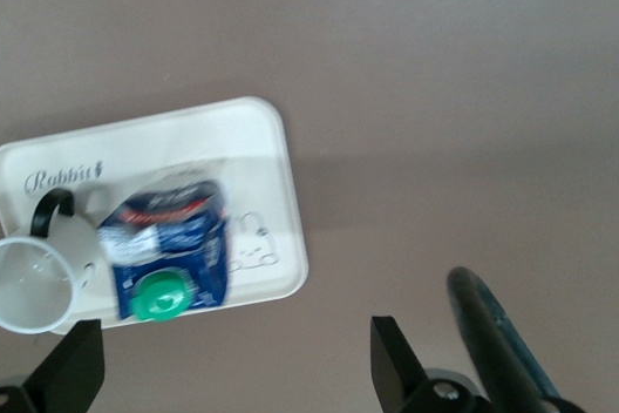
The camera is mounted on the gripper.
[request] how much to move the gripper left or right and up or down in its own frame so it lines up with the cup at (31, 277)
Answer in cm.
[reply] 23.1 centimeters to the left, 9.8 centimeters down
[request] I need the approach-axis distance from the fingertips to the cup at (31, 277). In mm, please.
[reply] 297 millimeters
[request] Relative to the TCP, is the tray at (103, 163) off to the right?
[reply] No
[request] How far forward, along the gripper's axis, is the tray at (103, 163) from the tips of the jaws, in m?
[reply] 0.309 meters
